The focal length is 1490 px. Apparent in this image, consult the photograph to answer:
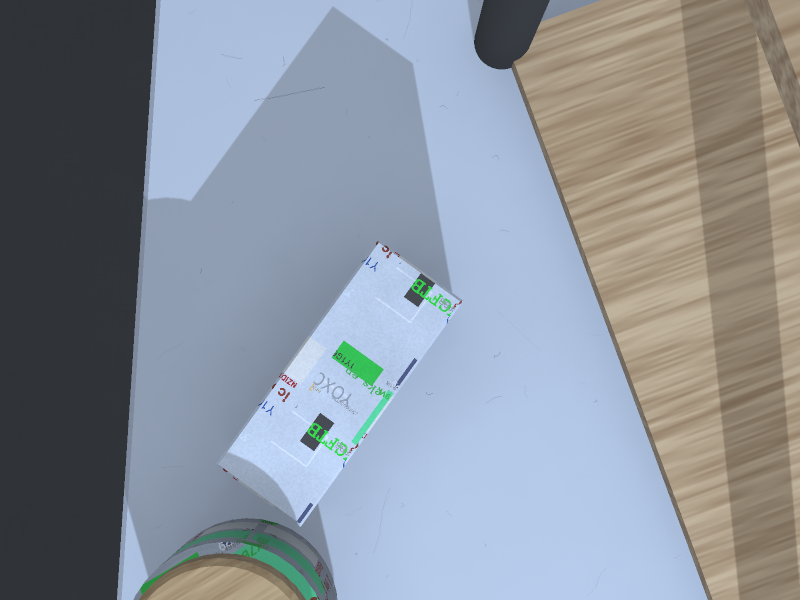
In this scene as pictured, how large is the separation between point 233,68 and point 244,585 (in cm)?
19.6

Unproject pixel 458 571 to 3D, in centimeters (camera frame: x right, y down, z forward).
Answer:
(2.1, 9.7, 53.2)

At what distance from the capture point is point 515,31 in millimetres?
476

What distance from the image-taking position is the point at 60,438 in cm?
115.4

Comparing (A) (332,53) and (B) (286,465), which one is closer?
(B) (286,465)

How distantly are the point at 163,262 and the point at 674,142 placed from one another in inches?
7.38

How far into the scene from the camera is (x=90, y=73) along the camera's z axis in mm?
1165

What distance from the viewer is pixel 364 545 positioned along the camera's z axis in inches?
20.96

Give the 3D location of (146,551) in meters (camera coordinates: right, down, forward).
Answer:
(-0.091, 0.090, 0.532)

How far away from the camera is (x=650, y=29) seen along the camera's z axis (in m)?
0.53

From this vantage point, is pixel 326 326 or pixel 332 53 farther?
pixel 332 53

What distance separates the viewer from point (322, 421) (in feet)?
1.53

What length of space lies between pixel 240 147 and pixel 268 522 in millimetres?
135

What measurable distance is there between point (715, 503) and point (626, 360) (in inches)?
2.32

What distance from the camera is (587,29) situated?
528mm

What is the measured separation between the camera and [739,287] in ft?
1.72
